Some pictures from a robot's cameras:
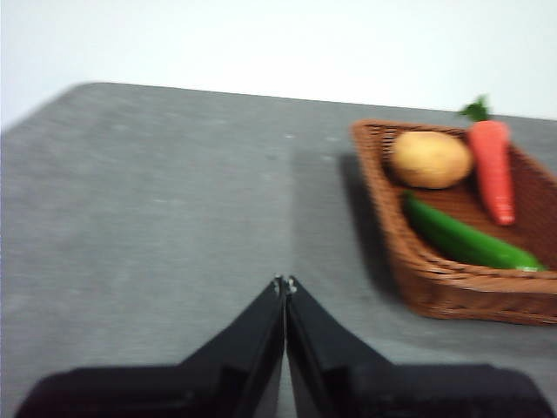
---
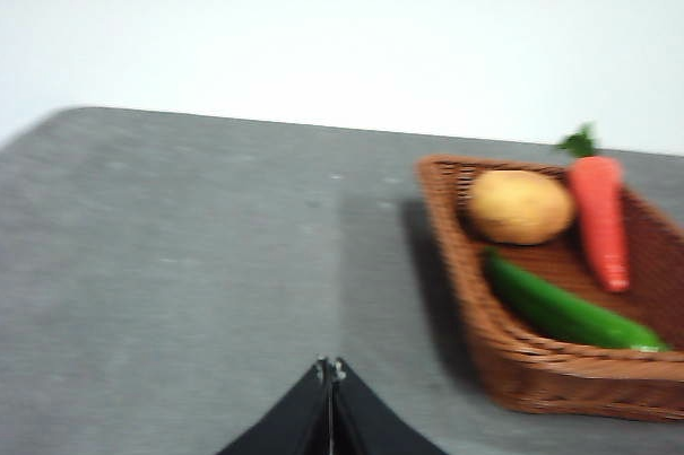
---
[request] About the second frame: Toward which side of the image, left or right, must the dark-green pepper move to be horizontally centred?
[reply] Left.
